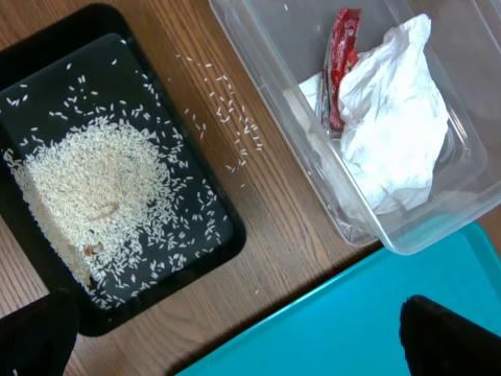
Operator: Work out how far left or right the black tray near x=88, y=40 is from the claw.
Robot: Measured left/right from the fingertips, the black tray near x=88, y=40 sits 6.1 in to the left.
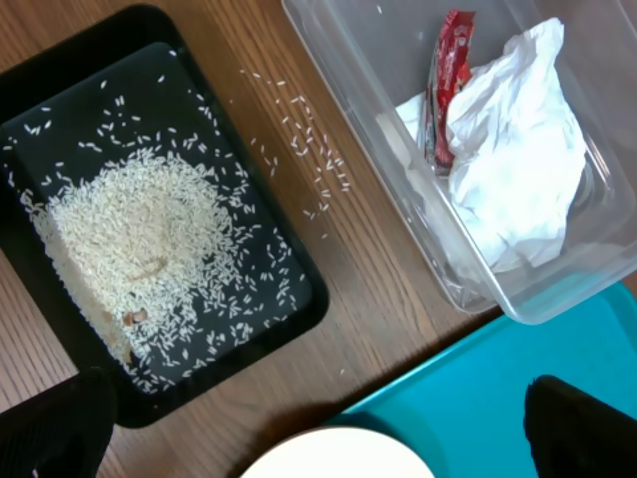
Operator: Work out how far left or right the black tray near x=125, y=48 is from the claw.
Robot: Measured left/right from the fingertips, the black tray near x=125, y=48 sits 6.2 in to the left.
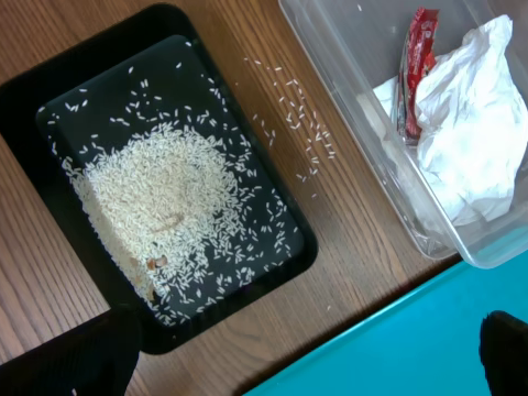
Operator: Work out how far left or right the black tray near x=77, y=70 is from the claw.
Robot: Measured left/right from the fingertips, the black tray near x=77, y=70 sits 8.7 in to the left.
